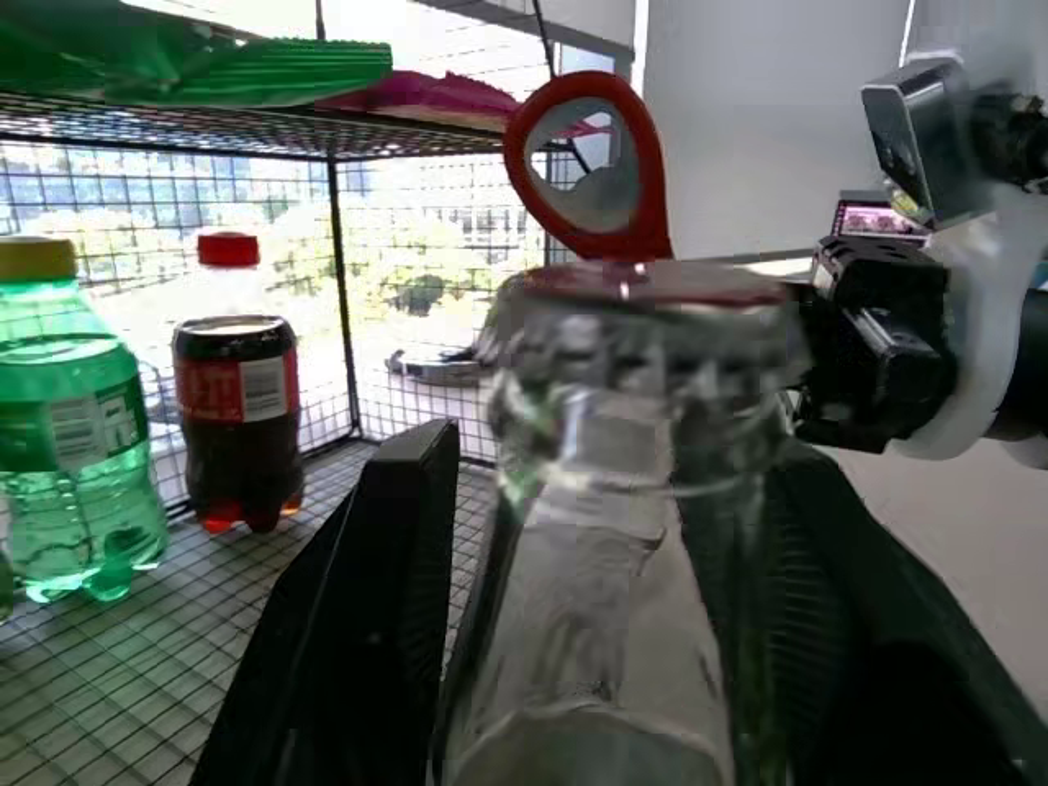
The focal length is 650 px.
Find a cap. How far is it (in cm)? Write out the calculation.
Pixel: (27, 257)
Opposite edges: (38, 236), (38, 280)
Size in the image = 280 − 236 = 44 px
True size ≈ 1.8 cm
Depth = focal length × true size / size in the image = 650 × 1.8 / 44 = 26.6 cm
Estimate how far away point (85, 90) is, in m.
0.133
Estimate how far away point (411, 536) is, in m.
0.073
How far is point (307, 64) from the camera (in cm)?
17.2
